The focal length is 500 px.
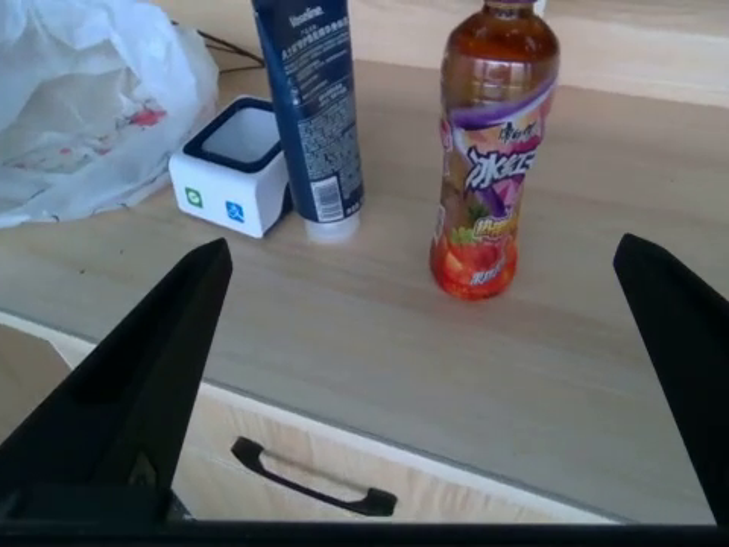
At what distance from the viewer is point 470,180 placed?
0.951 ft

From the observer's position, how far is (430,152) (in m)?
0.518

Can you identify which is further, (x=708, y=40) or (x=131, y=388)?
(x=708, y=40)

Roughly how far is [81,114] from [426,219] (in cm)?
46.1

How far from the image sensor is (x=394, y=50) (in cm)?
67.5

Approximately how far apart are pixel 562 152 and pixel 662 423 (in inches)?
11.51

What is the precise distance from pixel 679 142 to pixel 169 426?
1.877 ft

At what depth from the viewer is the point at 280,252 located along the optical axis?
427 mm

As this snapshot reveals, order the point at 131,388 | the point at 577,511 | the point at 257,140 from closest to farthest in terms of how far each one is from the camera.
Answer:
1. the point at 131,388
2. the point at 577,511
3. the point at 257,140

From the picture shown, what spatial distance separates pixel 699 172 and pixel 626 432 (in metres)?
0.300

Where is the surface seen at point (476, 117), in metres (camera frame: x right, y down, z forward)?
(0.059, -0.081, 0.257)

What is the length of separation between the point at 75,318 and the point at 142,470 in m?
0.366

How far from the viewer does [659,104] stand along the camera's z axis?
1.807 feet

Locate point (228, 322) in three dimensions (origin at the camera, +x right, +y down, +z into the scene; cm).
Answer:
(-10.1, 3.7, 38.2)

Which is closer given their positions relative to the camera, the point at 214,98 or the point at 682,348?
the point at 682,348

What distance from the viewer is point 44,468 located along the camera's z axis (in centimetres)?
6.6

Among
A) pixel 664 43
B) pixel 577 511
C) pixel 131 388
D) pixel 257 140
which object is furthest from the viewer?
pixel 664 43

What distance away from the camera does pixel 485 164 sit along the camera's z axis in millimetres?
277

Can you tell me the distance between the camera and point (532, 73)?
232mm

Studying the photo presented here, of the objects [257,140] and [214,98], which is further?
[214,98]

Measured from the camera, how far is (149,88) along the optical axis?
1.997ft

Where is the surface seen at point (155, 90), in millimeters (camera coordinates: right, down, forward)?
(-245, -217, 603)

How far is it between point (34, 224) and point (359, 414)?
1.190ft
